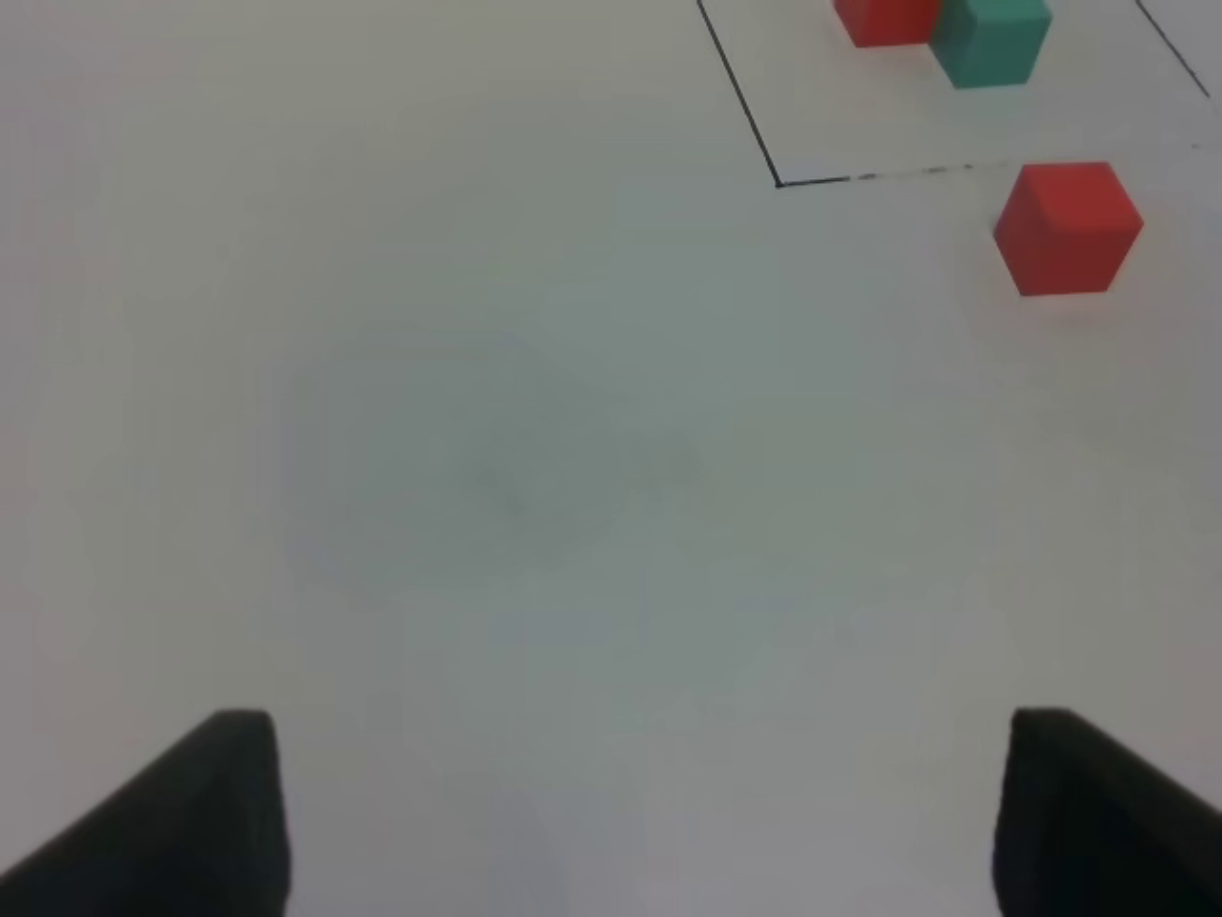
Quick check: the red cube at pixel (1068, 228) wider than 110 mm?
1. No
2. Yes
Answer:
1.
